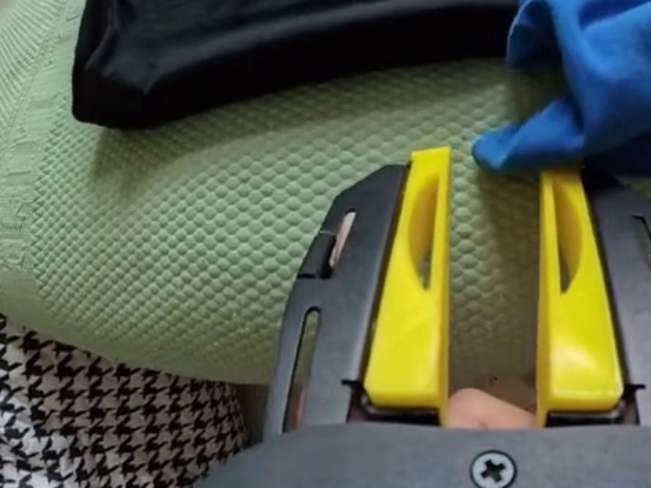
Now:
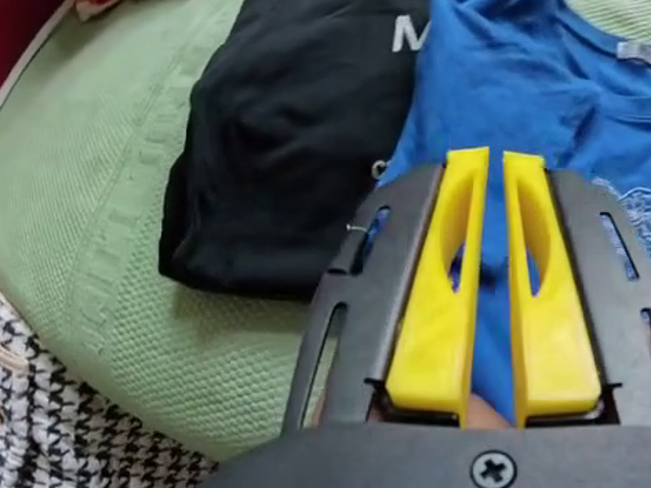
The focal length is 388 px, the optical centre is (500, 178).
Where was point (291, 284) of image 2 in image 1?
[226, 63]
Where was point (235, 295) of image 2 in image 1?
[161, 121]
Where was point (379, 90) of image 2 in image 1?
out of view
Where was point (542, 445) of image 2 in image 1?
on the gripper
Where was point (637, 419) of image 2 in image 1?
on the gripper
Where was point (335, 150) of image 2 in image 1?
out of view
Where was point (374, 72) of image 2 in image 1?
out of view
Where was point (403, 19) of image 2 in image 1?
out of view
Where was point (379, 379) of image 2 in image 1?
on the gripper
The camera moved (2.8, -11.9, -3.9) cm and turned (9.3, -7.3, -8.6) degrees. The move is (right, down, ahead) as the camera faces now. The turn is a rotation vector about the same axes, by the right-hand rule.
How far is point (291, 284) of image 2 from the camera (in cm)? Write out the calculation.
In image 1: (226, 63)
Lens distortion: too large to triangulate
Estimated depth ≈ 23.3 cm
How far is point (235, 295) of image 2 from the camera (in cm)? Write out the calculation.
In image 1: (161, 121)
Lens distortion: too large to triangulate
Estimated depth ≈ 24.4 cm
